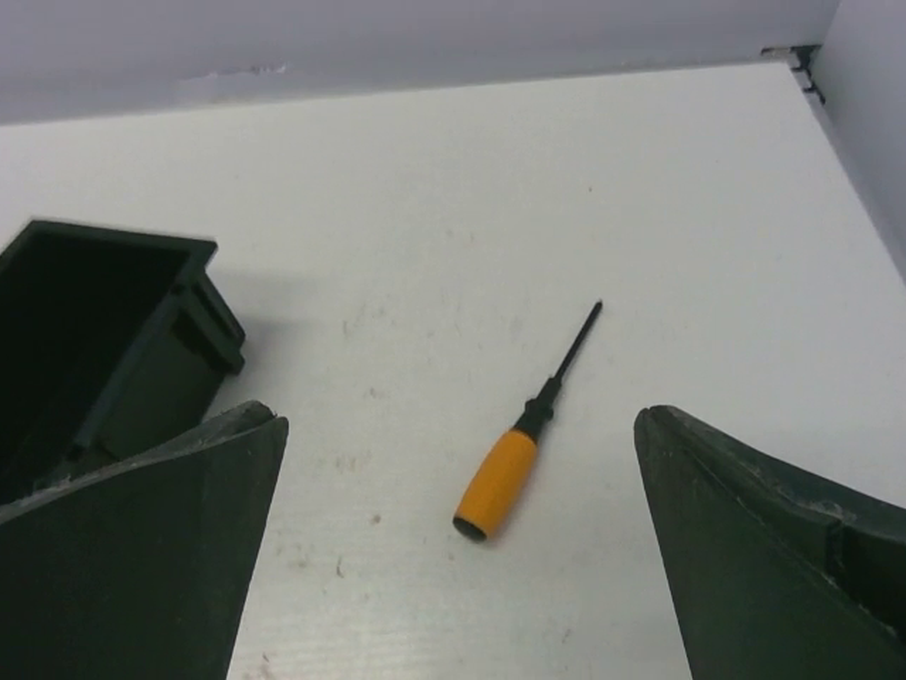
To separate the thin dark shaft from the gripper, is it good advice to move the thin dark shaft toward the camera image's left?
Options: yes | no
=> no
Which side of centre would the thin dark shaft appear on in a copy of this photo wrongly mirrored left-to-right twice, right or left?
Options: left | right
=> right
